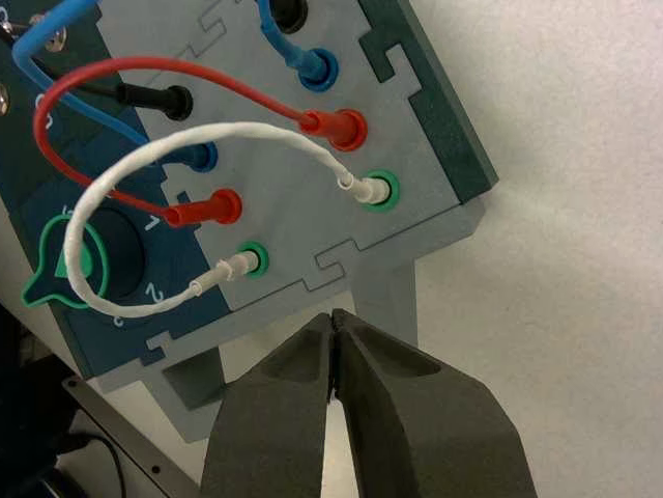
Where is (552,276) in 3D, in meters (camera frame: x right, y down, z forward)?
(0.101, 0.013, 0.208)

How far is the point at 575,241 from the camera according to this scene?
0.661 feet

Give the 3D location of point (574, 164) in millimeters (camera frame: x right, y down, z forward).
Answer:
(104, -36, 196)

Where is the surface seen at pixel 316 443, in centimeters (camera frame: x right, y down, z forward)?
(-0.2, 3.1, 7.0)

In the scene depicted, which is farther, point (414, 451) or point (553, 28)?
point (553, 28)

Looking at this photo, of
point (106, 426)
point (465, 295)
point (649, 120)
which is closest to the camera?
point (649, 120)

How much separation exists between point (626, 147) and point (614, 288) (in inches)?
2.36

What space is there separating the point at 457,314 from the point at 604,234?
7.4 centimetres

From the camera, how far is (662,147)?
0.603ft

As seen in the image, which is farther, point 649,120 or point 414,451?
point 649,120

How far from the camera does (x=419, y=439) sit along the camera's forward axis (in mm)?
71

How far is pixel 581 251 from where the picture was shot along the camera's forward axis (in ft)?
0.661

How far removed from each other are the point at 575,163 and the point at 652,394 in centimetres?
10.7

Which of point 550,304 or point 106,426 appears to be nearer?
point 550,304

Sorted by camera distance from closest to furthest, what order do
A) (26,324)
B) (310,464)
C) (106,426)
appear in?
(310,464), (26,324), (106,426)

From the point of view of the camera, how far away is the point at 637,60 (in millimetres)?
182

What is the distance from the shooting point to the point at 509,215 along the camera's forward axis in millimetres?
210

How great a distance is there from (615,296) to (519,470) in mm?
159

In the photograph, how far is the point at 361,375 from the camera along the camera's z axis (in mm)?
101

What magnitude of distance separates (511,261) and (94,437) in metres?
0.474

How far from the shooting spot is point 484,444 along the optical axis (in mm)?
72

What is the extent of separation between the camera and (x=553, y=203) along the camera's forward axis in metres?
0.202

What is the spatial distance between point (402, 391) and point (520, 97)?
6.48 inches
